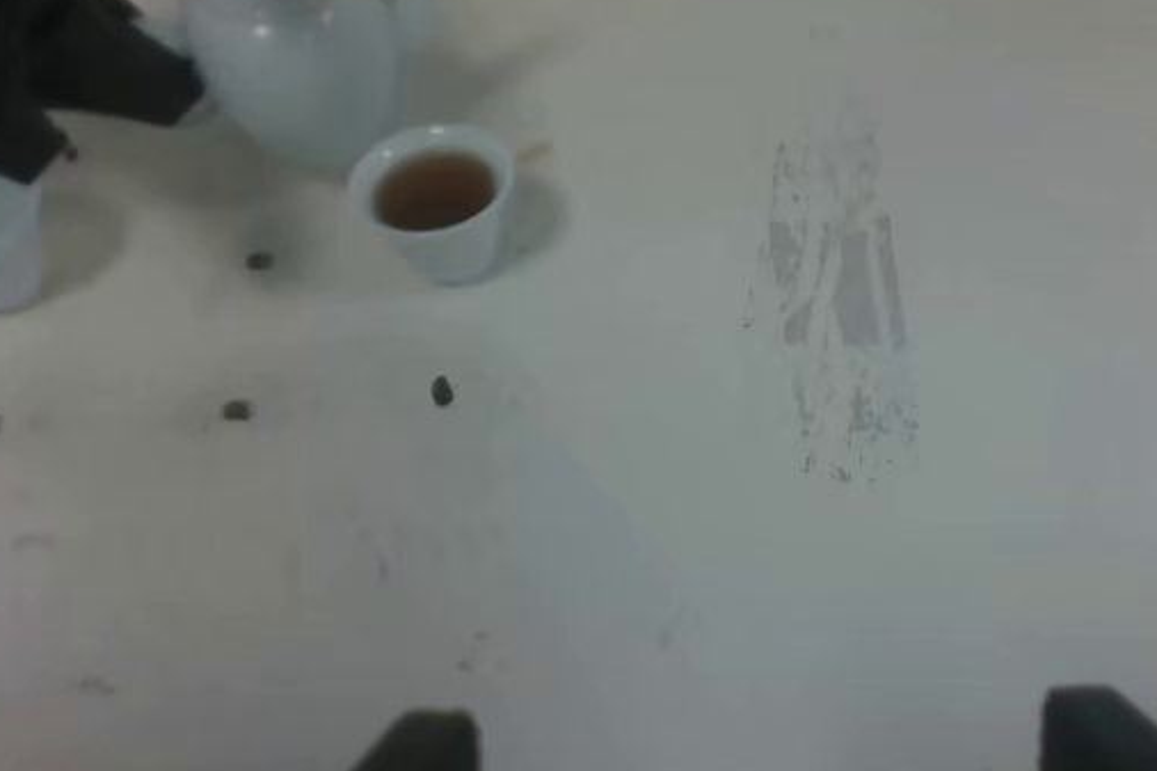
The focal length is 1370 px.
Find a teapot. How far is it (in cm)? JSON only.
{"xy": [296, 37], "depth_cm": 46.2}
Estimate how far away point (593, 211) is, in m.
0.517
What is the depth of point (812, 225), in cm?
50.3
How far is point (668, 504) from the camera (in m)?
0.430
